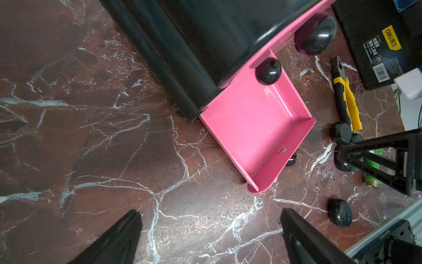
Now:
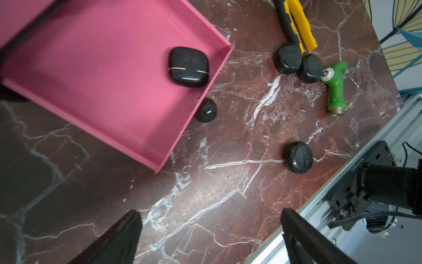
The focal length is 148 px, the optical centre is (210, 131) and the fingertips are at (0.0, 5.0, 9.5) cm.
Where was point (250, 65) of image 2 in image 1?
[313, 130]
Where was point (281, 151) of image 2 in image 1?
[326, 203]
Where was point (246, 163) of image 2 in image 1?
[301, 204]
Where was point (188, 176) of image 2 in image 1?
[261, 201]
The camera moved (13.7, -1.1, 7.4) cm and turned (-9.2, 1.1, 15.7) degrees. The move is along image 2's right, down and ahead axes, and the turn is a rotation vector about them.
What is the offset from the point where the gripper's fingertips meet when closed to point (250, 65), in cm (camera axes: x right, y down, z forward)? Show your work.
Same point in image 1: (313, 130)
Lens distortion: small
With the camera's turn undone = (313, 130) rotated by (9.2, -1.1, -15.7) degrees = (304, 78)
Parallax in x = 304 - 250 = 54 px
Pixels from centre = 304 - 210 = 94 px
Depth = (focal length · move right - pixels from centre · move ahead) / parallax = (148 · 13.7 - 94 · 7.4) / 54 = (2027.6 - 695.6) / 54 = 1332 / 54 = 24.7 cm
Right of the camera ≈ 6.7 cm
Down from the camera ≈ -10.2 cm
From the fingertips = (right, down, depth) - fingertips = (6.7, -10.2, 24.7) - (0.0, 5.0, 9.5) = (6.7, -15.2, 15.2) cm
Would closing now pinch that exact spot? no
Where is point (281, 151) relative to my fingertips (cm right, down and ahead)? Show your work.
Same point in image 1: (326, 203)
Lens distortion: small
With the camera's turn undone = (326, 203) rotated by (9.2, -1.1, -15.7) degrees = (328, 144)
Parallax in x = 328 - 281 = 47 px
Pixels from centre = 328 - 210 = 118 px
Depth = (focal length · move right - pixels from centre · move ahead) / parallax = (148 · 13.7 - 118 · 7.4) / 47 = (2027.6 - 873.2) / 47 = 1154.4 / 47 = 24.6 cm
Right of the camera = (x - centre x) · depth / focal length = (281 - 210) · 24.6 / 148 = 11.8 cm
Down from the camera = (y - centre y) · depth / focal length = (151 - 131) · 24.6 / 148 = 3.3 cm
From the fingertips = (right, down, depth) - fingertips = (11.8, 3.3, 24.6) - (0.0, 5.0, 9.5) = (11.8, -1.7, 15.1) cm
Would closing now pinch that exact spot? no
